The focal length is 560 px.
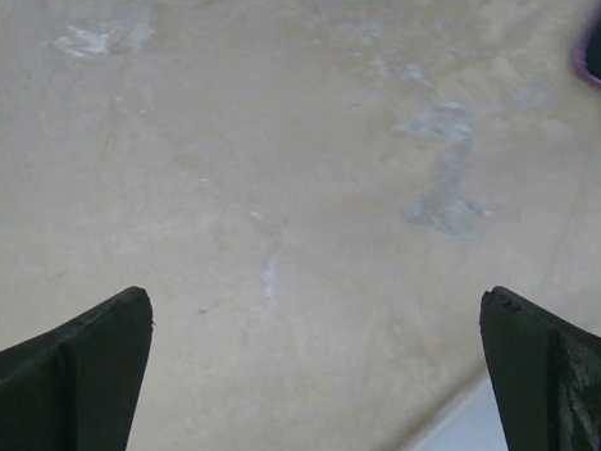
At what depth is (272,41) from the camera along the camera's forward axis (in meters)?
0.24

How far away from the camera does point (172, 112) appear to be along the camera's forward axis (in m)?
0.25

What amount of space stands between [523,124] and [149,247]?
0.17 meters

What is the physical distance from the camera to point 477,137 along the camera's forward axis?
9.11 inches

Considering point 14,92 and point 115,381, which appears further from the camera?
point 14,92

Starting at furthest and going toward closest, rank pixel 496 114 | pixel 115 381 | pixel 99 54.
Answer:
pixel 99 54, pixel 496 114, pixel 115 381

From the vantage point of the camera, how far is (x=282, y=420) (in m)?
0.26

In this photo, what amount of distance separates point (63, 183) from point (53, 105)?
0.04m

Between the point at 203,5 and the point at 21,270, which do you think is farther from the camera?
the point at 21,270

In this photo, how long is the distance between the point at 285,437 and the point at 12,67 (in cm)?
21.1

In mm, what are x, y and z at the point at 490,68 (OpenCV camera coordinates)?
(78, -64, 227)

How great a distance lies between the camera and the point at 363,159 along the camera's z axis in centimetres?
23.9

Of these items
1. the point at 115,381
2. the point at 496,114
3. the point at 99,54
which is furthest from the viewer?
the point at 99,54

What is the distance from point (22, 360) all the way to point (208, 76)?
0.17 meters

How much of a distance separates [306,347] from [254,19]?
0.478 feet

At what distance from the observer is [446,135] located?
0.764 ft

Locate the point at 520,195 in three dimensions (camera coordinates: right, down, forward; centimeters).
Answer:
(9.3, -1.3, 23.2)

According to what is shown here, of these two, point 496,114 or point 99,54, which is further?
point 99,54

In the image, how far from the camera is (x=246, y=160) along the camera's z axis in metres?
0.25

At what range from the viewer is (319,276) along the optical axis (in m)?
0.25

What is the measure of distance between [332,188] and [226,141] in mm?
51

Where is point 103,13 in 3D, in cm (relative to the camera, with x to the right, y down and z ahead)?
(-8.6, -9.2, 24.7)

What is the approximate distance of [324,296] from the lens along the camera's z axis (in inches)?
9.84
